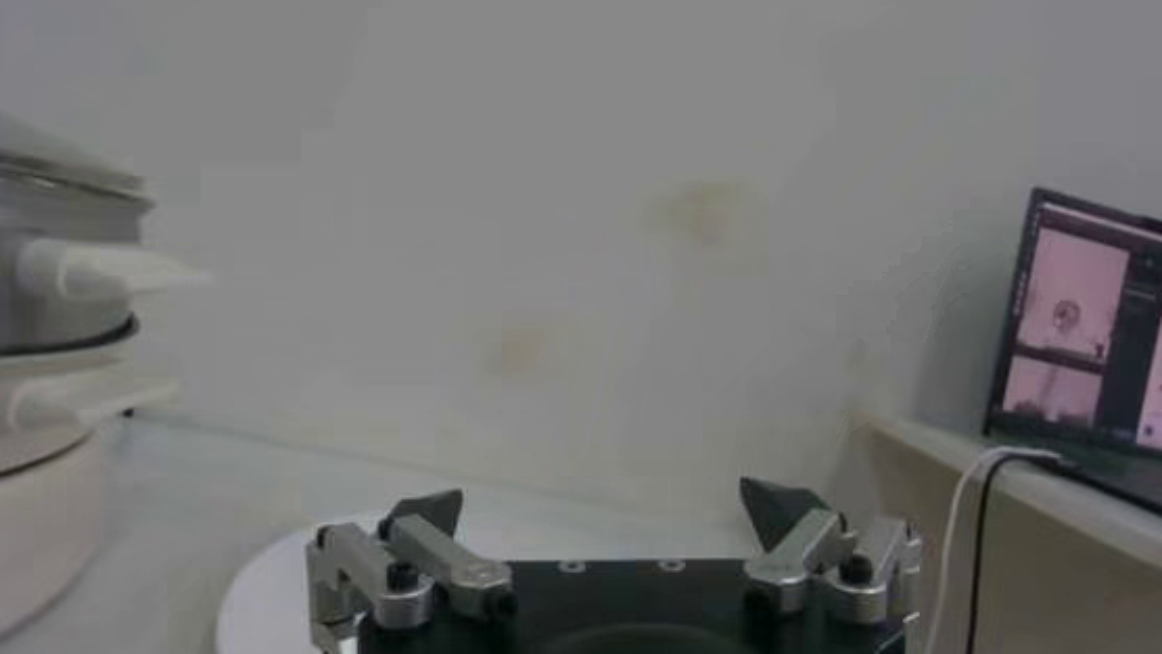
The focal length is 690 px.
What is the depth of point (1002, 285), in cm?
78.8
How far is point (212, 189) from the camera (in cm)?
66.8
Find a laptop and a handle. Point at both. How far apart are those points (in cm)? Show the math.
Laptop: pixel (1114, 389), depth ≈ 71.8 cm
Handle: pixel (70, 270), depth ≈ 28.1 cm
Difference across the image ≈ 78.3 cm
Depth difference = 71.8 − 28.1 = 43.7 cm
Straight-line distance = √(difference across the image² + depth difference²) = √(78.3² + 43.7²) = 89.7 cm
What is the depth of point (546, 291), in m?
0.720
